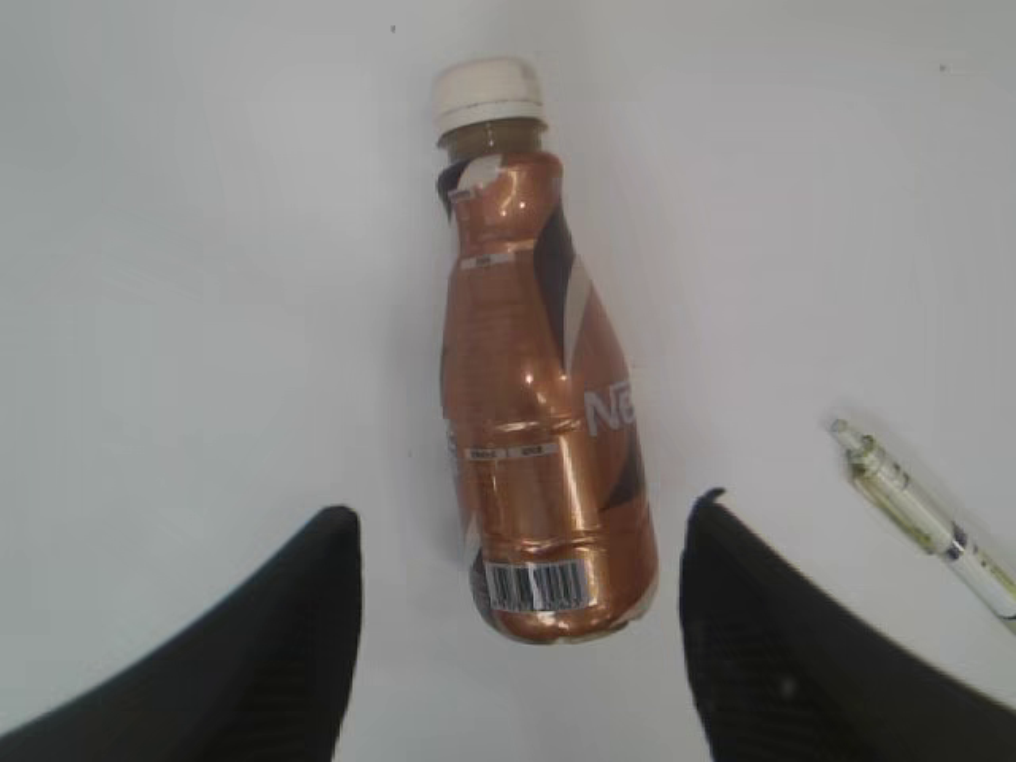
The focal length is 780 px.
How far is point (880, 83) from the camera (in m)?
0.266
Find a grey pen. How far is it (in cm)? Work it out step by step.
Position in the image: (883, 483)
Edge pixels: (913, 538), (943, 508)
Size in pixels = √((943 - 913)² + (538 - 508)²) = 42 px
Real size ≈ 1.5 cm
Depth = focal length × real size / size in pixels = 780 × 1.5 / 42 = 27.9 cm
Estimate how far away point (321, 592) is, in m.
0.096
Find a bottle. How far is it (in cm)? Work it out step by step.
Position in the image: (534, 372)
Edge pixels: (485, 60), (574, 639)
Size in pixels = √((574 - 485)² + (639 - 60)²) = 586 px
Real size ≈ 16.1 cm
Depth = focal length × real size / size in pixels = 780 × 16.1 / 586 = 21.4 cm
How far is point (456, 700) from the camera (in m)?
0.270
